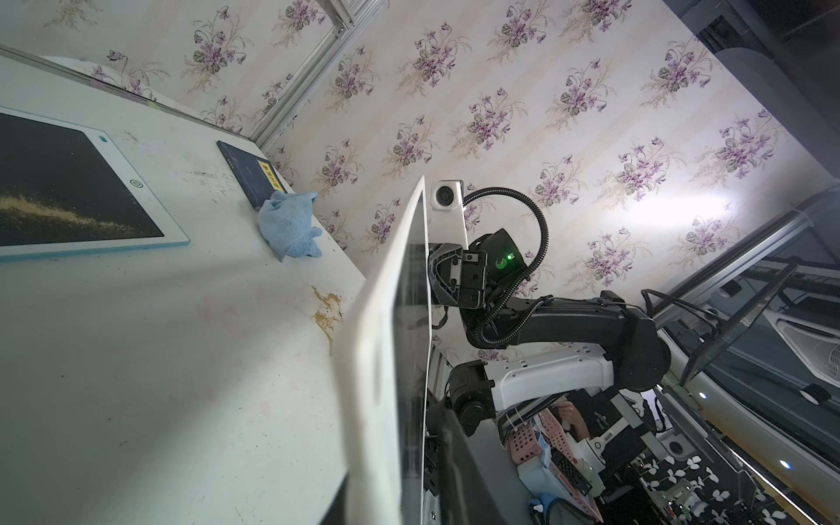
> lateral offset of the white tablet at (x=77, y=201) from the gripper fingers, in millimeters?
left: 356
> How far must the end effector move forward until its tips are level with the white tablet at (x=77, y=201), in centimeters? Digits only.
24.0
